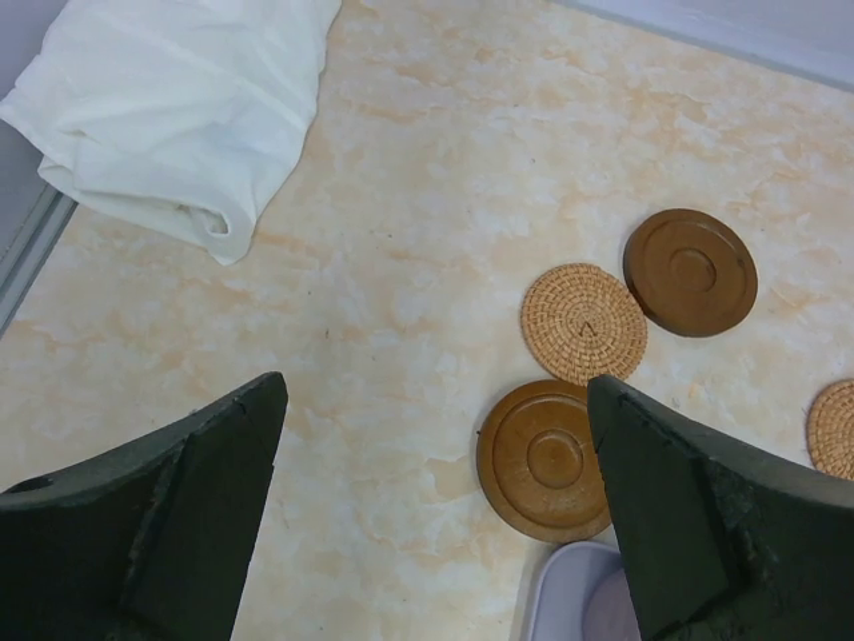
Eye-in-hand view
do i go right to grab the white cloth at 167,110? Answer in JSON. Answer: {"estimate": false}
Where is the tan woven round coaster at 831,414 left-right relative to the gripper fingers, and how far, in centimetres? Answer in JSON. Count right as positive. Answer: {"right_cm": 30.3}
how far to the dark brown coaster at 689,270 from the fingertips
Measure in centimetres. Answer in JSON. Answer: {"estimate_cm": 34.4}
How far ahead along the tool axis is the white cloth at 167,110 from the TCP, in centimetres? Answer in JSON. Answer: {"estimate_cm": 29.5}
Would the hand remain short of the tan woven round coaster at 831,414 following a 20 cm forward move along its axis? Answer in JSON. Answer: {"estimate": false}
